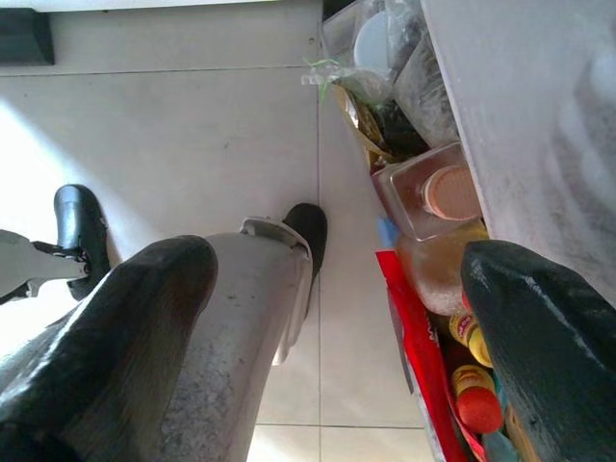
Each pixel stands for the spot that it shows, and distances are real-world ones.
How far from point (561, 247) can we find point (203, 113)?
1.970 ft

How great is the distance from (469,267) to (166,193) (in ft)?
2.047

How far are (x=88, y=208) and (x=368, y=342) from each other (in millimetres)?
525

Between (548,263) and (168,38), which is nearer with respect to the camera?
(548,263)

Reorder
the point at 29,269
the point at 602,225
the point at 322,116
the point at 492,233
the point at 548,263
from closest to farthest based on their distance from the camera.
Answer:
the point at 548,263 → the point at 602,225 → the point at 492,233 → the point at 29,269 → the point at 322,116

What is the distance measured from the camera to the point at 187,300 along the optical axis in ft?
0.282

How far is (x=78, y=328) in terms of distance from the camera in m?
0.061

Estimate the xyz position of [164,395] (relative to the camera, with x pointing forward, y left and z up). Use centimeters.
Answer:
(7.6, 2.8, -3.3)

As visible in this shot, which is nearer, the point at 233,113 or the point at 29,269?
the point at 29,269

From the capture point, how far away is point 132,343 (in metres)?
0.062

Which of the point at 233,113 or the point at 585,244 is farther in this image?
the point at 233,113

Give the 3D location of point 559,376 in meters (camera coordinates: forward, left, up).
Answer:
(0.067, -0.044, -0.026)

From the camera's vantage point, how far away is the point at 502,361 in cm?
8.5

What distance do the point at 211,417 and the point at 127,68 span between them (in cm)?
66.1

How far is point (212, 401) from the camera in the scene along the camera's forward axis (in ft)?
0.373

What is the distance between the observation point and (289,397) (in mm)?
702

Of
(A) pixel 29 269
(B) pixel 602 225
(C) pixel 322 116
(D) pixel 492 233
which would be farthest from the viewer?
(C) pixel 322 116

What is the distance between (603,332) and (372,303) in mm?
609

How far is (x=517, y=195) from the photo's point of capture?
135 mm

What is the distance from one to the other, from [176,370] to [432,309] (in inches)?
12.45

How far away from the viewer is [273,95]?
61.6 centimetres

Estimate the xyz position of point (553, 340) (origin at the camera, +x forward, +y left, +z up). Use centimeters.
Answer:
(6.8, -4.4, -2.0)

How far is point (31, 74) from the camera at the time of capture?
64.6 centimetres
